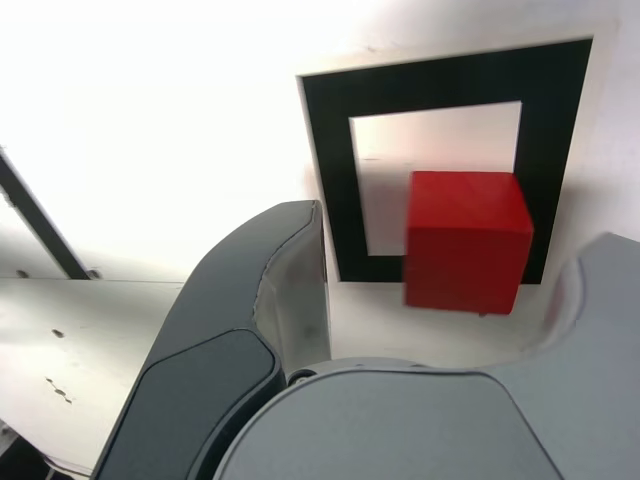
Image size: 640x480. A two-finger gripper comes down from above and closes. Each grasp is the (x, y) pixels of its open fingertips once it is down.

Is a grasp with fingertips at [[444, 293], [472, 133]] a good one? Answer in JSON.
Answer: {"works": true}

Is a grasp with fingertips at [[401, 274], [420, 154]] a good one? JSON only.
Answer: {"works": true}

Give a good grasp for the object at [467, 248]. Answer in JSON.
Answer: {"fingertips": [[380, 222], [539, 229]]}

